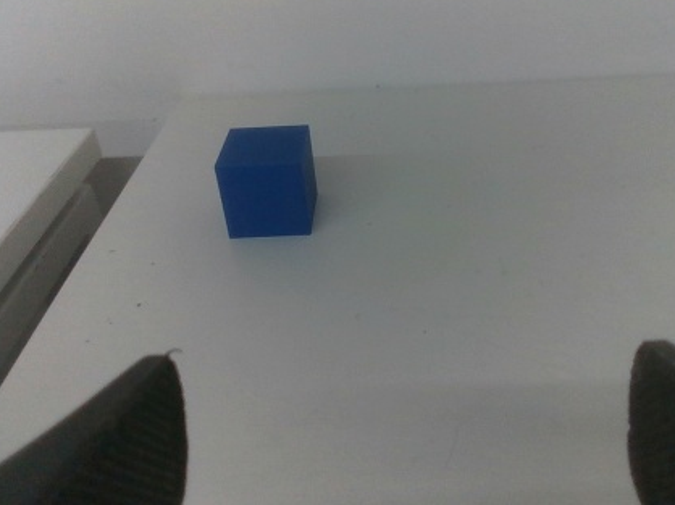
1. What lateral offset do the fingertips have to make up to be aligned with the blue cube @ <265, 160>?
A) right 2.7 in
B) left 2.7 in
B)
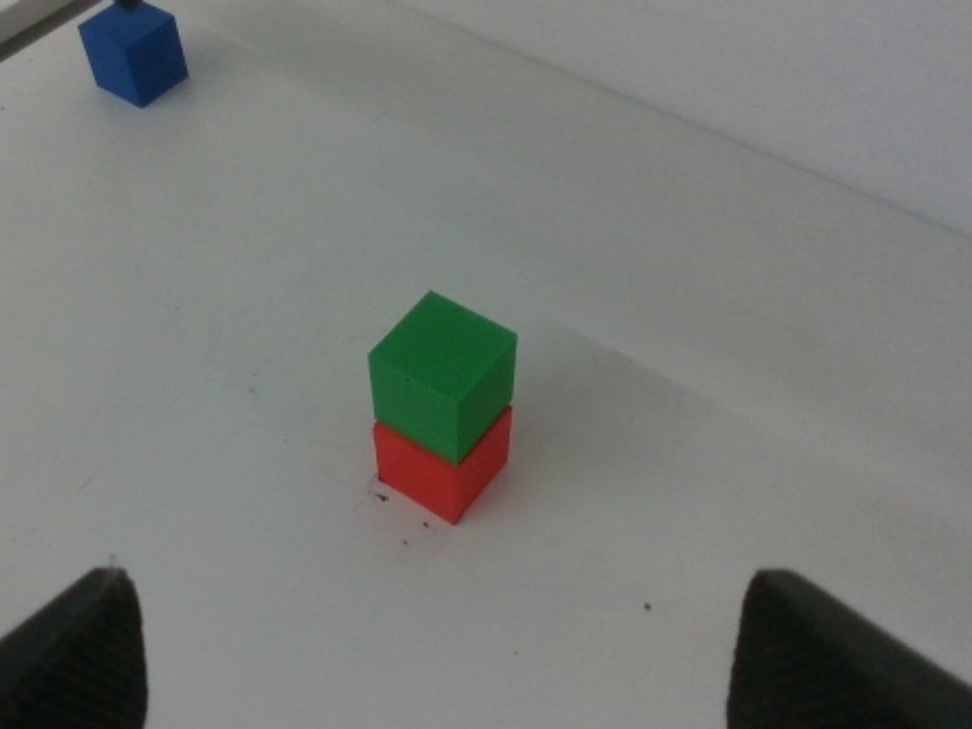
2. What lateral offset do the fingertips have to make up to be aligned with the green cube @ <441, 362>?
Right 0.7 in.
